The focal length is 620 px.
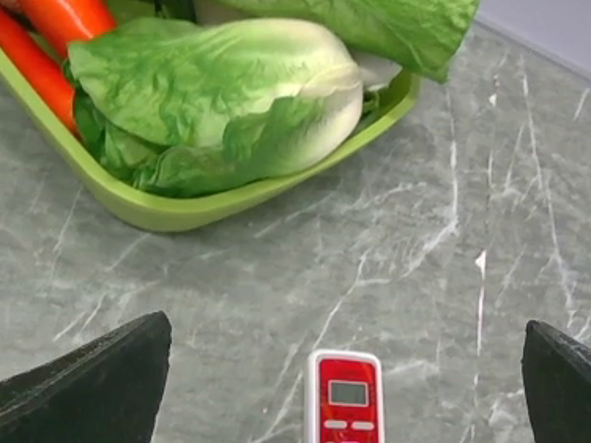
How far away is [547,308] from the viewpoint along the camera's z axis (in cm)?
51.5

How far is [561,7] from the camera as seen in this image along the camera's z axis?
0.658 meters

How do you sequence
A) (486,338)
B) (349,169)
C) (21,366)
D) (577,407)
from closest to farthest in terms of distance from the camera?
(577,407) < (21,366) < (486,338) < (349,169)

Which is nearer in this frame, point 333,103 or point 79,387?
point 79,387

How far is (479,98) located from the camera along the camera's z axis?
61.6 cm

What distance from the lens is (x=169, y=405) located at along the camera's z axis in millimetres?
384

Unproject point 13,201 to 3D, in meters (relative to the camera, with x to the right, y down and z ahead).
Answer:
(-0.179, -0.012, 0.418)

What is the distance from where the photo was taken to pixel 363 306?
0.459 metres

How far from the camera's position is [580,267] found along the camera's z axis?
55.1 centimetres

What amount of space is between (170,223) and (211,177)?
0.067 metres

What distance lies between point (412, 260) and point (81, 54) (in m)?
0.281

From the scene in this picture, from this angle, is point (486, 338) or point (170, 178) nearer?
point (170, 178)

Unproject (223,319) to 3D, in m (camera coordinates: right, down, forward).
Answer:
(-0.048, 0.066, 0.421)

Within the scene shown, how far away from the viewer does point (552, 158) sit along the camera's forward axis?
60.9 centimetres

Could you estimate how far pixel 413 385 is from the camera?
1.444 ft

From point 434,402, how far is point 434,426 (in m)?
0.017

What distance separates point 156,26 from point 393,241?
0.236 metres

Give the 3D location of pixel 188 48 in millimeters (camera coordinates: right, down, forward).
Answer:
(-59, -96, 359)

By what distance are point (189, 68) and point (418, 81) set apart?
199 millimetres

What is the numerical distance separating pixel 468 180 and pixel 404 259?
0.390 feet

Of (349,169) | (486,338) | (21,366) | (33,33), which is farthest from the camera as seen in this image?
(349,169)

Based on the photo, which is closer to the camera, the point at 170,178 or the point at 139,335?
the point at 139,335

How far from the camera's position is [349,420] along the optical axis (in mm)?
396
